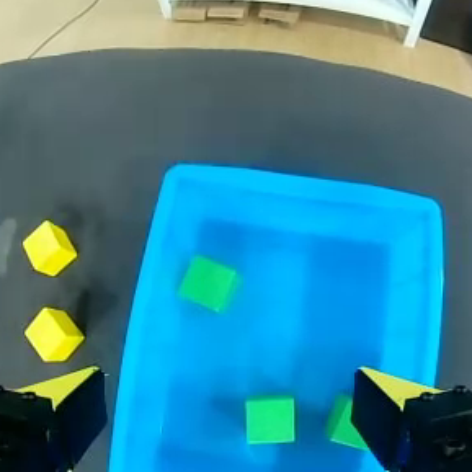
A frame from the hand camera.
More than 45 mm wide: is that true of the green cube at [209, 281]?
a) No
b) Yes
a
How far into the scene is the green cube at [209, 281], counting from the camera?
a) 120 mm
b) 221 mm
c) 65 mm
b
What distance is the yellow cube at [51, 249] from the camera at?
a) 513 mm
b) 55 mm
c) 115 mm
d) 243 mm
d
